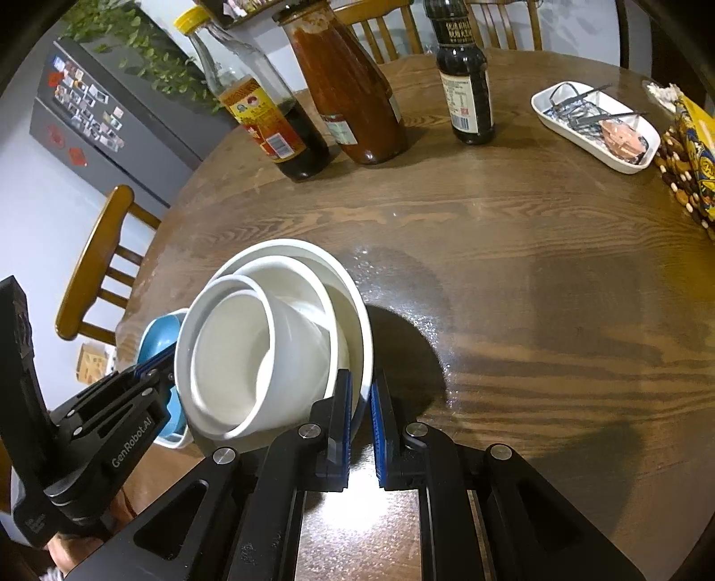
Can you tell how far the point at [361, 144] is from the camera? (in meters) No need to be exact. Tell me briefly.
The point at [361, 144] has a depth from the camera of 0.23 meters.
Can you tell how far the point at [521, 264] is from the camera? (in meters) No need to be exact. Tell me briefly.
The point at [521, 264] has a depth from the camera of 0.17 meters.
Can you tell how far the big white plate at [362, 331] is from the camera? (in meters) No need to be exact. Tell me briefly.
The big white plate at [362, 331] has a depth from the camera of 0.12 meters.
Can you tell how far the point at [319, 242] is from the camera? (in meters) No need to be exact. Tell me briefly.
The point at [319, 242] has a depth from the camera of 0.25 meters.
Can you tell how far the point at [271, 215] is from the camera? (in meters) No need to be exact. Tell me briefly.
The point at [271, 215] has a depth from the camera of 0.30 meters.
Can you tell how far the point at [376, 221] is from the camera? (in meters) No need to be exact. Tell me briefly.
The point at [376, 221] has a depth from the camera of 0.23 meters.
